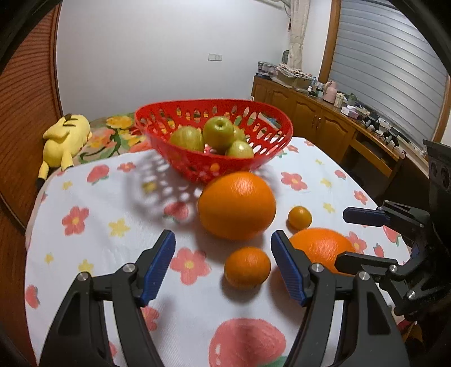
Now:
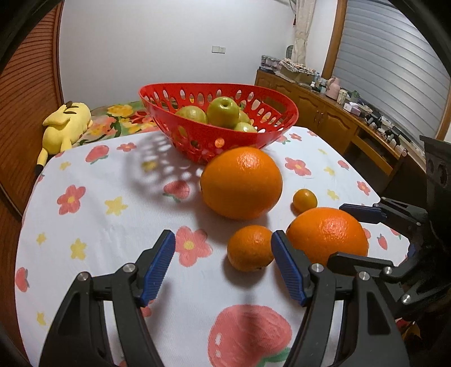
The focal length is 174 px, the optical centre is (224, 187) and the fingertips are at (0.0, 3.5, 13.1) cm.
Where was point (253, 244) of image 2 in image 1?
[247, 266]
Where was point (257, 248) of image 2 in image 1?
[251, 269]
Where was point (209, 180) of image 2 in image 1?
[205, 206]
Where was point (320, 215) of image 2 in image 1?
[311, 237]
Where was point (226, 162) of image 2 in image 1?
[221, 189]
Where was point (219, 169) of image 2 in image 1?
[214, 196]
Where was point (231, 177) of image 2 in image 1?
[226, 204]
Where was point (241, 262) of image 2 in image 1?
[237, 281]
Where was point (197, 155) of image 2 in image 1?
[194, 177]
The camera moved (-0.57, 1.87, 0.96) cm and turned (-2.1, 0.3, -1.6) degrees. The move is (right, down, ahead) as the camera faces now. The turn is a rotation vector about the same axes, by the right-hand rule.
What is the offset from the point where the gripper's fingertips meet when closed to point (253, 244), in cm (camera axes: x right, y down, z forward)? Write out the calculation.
Same point in image 1: (247, 266)
Lens distortion: too large to triangulate
Depth by eye ≈ 13.4 cm
Right of the camera ≈ 2.4 cm
Down from the camera ≈ 4.6 cm
Offset = (right, down, depth) - fingertips = (2.4, 4.6, 13.4) - (0.0, 3.5, 13.1) = (2.4, 1.1, 0.3) cm
If I closed now, would that point be between the fingertips? maybe
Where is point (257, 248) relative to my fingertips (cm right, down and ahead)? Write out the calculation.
Same point in image 1: (251, 269)
Lens distortion: too large to triangulate
Depth by eye ≈ 13.3 cm
Right of the camera ≈ 2.7 cm
Down from the camera ≈ 4.9 cm
Offset = (right, down, depth) - fingertips = (2.7, 4.9, 13.3) - (0.0, 3.5, 13.1) = (2.7, 1.4, 0.2) cm
If I closed now, would that point be between the fingertips? maybe
